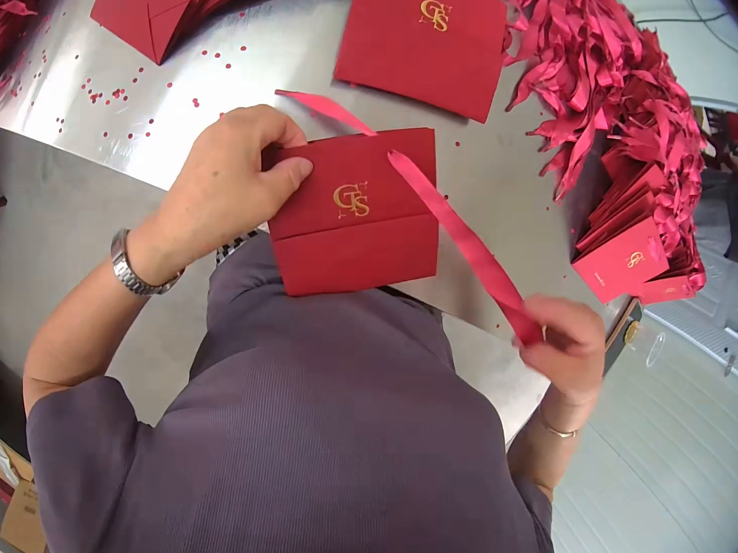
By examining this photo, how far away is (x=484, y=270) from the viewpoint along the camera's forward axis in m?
0.21

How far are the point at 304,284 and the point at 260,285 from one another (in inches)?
2.16

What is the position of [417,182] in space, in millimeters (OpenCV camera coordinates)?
(35, -67, 214)

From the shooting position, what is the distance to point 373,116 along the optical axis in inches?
9.95

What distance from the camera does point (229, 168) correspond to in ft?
0.51

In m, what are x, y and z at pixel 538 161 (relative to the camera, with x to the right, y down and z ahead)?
(0.195, -0.131, 0.299)

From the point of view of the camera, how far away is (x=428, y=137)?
22.1 cm

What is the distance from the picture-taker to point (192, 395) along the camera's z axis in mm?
171

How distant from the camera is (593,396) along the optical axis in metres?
0.22

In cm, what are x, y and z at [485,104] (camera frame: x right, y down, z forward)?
(10.9, -15.7, 23.7)

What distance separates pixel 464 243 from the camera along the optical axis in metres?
0.21

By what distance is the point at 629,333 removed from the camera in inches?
17.37

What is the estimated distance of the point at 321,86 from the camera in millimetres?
235

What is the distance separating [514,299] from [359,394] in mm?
128
